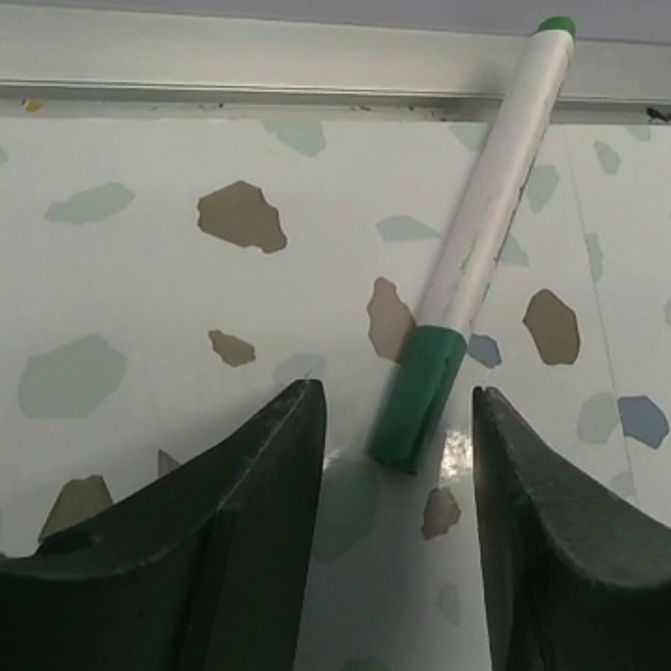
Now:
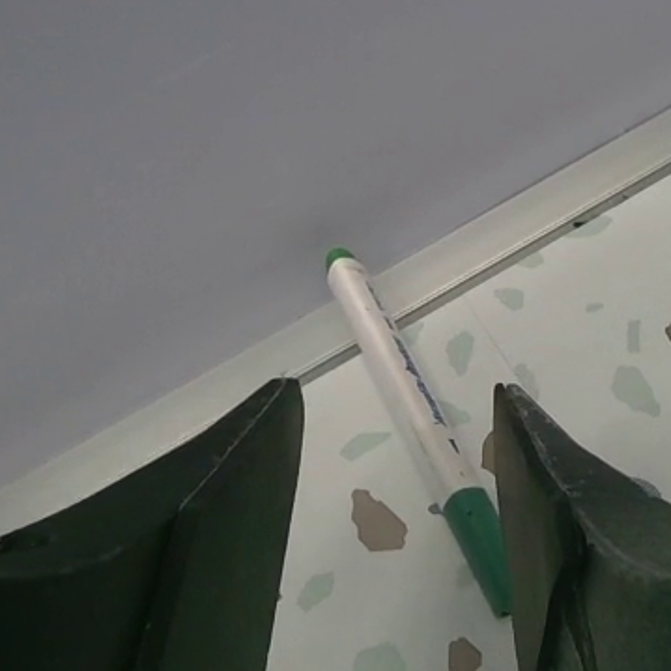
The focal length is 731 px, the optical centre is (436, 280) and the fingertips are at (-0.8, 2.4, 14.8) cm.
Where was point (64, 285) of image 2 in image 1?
out of view
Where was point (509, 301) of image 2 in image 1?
[605, 161]
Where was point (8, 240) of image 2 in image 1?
out of view
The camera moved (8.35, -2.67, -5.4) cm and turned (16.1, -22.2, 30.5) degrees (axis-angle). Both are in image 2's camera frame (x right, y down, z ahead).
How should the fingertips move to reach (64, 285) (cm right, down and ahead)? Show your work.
Match in image 1: out of view, so can't triangulate
Estimated depth ≈ 21.2 cm
Right of the camera = (x − centre x) × depth ÷ focal length = (64 − 436) × 21.2 ÷ 731 = -10.8 cm
Down from the camera = (y − centre y) × depth ÷ focal length = (285 − 280) × 21.2 ÷ 731 = 0.1 cm
Offset = (right, down, depth) − fingertips = (-10.8, 0.1, 21.2) − (-0.8, 2.4, 14.8) = (-10.0, -2.3, 6.4) cm
Would the fingertips close on that exact spot? no
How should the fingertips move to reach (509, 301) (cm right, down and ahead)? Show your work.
Match in image 1: (605, 161)
Lens distortion: small
With the camera's turn undone = (605, 161) rotated by (-16.1, 22.2, -30.5) degrees = (882, 197)
Shift in x = 882 − 509 = 373 px
Pixels from centre = 882 − 436 = 446 px
Depth = (focal length × move right − pixels from centre × move ahead) ÷ shift = (731 × 8.35 − 446 × (-5.4)) ÷ 373 = (6103.85 − (-2408.4)) ÷ 373 = 8512.25 ÷ 373 = 22.8 cm
Right of the camera = (x − centre x) × depth ÷ focal length = (509 − 436) × 22.8 ÷ 731 = 2.3 cm
Down from the camera = (y − centre y) × depth ÷ focal length = (301 − 280) × 22.8 ÷ 731 = 0.7 cm
Offset = (right, down, depth) − fingertips = (2.3, 0.7, 22.8) − (-0.8, 2.4, 14.8) = (3.1, -1.7, 8.0) cm
Would the fingertips close on that exact spot? no
